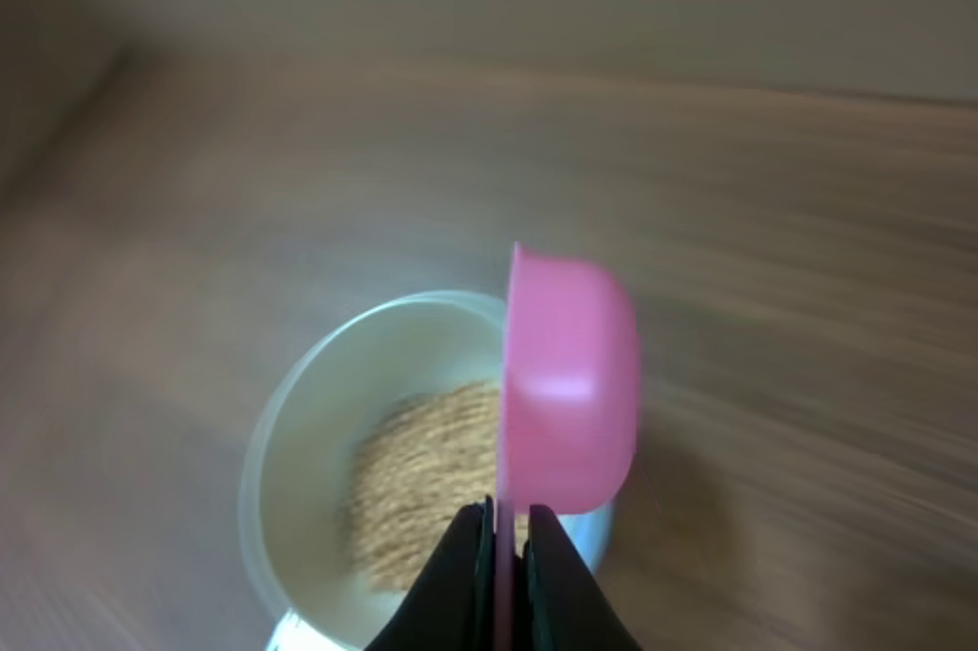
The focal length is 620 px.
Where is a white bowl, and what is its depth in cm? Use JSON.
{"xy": [420, 346], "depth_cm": 34.7}
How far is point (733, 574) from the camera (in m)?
0.305
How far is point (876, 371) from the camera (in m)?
0.324
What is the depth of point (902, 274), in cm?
34.2
